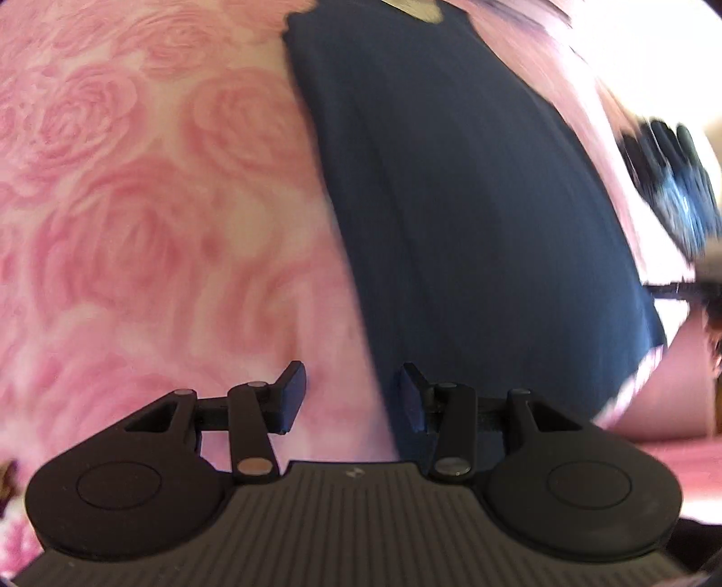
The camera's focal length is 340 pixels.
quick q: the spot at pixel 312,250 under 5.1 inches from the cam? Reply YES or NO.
NO.

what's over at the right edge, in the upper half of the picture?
a stack of folded dark and blue clothes

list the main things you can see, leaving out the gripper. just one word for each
bedspread, garment, clothes

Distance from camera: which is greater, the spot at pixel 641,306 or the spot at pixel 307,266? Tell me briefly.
the spot at pixel 641,306

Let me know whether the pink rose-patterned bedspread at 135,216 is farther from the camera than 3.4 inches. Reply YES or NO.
YES.

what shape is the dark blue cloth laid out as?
it's a long shape that gets wider toward the bottom right.

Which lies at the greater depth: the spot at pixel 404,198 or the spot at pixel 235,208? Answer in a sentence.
It would be the spot at pixel 404,198.

